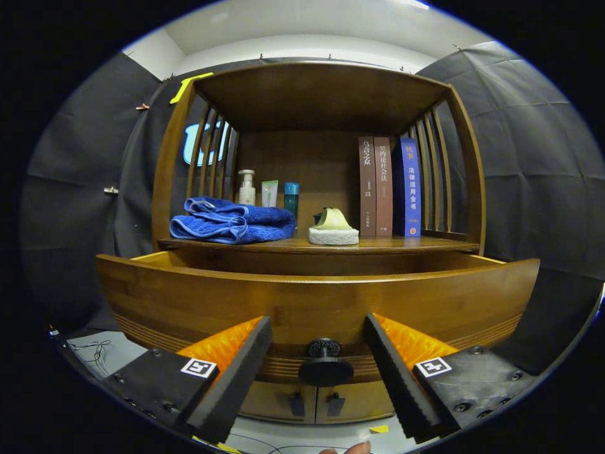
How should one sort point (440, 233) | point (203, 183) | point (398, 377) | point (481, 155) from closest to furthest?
point (398, 377), point (440, 233), point (203, 183), point (481, 155)

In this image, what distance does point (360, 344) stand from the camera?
13.1 cm

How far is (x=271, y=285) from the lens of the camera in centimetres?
13.6

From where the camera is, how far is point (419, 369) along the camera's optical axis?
0.176ft

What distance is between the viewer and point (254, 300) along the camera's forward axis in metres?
0.136

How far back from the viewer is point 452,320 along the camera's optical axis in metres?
0.127

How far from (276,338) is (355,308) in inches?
2.61

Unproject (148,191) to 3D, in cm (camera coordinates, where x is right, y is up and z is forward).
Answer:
(-89.5, 24.5, 92.9)

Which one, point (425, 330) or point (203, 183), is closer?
point (425, 330)

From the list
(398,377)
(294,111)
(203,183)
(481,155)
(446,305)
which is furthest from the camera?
(481,155)

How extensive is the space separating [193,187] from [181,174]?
71.5 centimetres

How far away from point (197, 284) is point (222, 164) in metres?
0.468

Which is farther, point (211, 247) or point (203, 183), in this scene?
point (203, 183)

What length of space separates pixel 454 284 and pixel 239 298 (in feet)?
0.553

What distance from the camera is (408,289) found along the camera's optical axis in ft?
0.428

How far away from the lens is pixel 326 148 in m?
0.603

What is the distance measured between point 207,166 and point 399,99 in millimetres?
488

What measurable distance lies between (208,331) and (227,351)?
0.064m

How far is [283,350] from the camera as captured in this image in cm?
13.4

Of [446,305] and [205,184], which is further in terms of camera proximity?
[205,184]

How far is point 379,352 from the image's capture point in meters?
0.094

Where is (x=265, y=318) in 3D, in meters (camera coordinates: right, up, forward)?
(-0.027, -0.073, 0.132)

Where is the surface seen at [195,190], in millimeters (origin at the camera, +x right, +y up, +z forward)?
(-245, 96, 418)
